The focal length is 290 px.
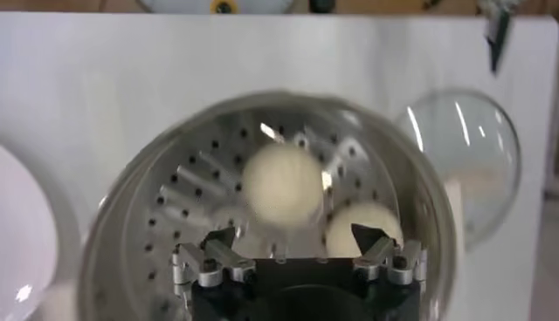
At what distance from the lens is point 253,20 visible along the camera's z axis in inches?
15.61

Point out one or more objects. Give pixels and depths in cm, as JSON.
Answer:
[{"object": "baozi", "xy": [282, 185], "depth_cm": 24.1}]

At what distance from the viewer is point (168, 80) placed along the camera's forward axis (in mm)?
383

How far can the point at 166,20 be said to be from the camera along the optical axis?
1.223 feet

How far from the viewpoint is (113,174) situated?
386mm

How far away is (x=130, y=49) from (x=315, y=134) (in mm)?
272

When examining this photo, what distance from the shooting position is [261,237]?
0.28 m

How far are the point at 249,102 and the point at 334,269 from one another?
0.12 metres

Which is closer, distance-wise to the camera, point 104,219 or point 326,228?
point 104,219

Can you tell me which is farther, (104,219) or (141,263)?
(141,263)

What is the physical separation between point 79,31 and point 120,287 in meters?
0.31

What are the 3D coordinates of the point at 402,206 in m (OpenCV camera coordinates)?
(0.124, 0.042, 0.295)

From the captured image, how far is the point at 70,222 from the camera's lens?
0.38 m

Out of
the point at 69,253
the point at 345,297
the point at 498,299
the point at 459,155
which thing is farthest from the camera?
the point at 498,299

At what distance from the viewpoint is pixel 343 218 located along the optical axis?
28.5 cm

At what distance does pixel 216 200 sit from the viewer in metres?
0.27

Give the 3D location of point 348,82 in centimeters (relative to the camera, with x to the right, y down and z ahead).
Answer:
(10.2, -12.6, 43.5)

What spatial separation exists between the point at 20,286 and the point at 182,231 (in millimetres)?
281
